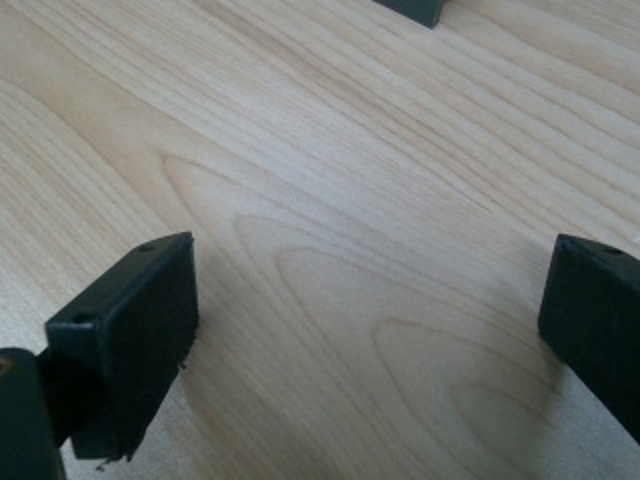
Seen from the camera, of pixel (9, 79) and pixel (23, 249) the further one is pixel (9, 79).
In terms of distance to the camera, between pixel (279, 357) and pixel (465, 99) the larger belongs to pixel (465, 99).
As far as I can tell, pixel (143, 105) is 137mm from the camera.
Pixel (27, 81) sits 143mm from the camera.
The camera is separated from pixel (351, 447) by 91mm.
A straight line from pixel (465, 99) to pixel (279, 357) would be 97mm long.
The actual distance between pixel (9, 79) and pixel (143, 105) is close to 49mm.
